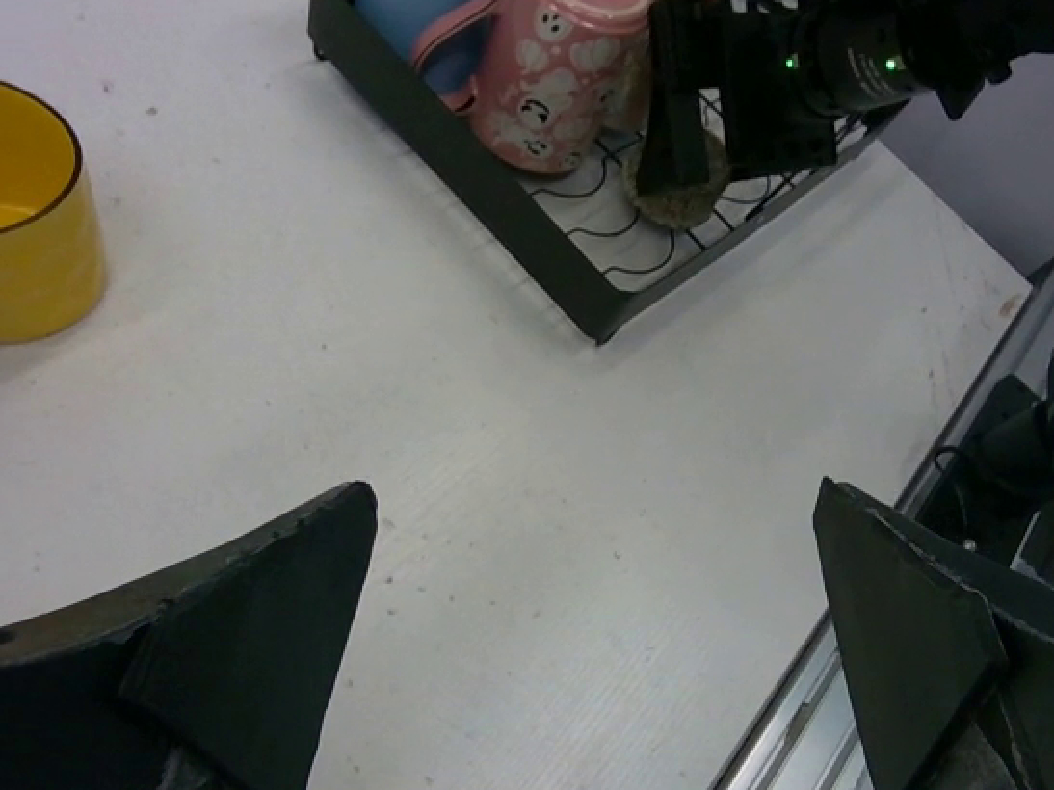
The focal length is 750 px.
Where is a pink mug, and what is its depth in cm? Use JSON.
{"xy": [567, 2], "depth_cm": 39.7}
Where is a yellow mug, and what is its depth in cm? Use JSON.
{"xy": [52, 274], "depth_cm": 32.7}
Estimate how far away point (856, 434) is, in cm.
53.7
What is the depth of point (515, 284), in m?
0.481
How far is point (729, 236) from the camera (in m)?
0.478
